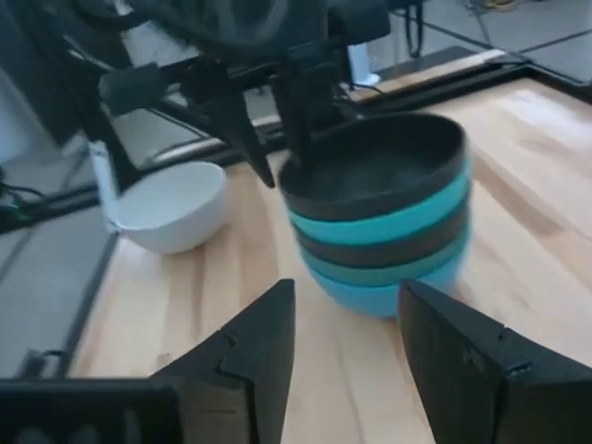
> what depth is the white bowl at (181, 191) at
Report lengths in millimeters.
583
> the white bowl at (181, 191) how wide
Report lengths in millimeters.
139
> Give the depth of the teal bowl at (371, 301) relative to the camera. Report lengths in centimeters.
30.6
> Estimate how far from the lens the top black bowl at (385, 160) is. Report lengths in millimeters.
353
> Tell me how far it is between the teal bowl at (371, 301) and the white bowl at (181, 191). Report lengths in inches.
14.8
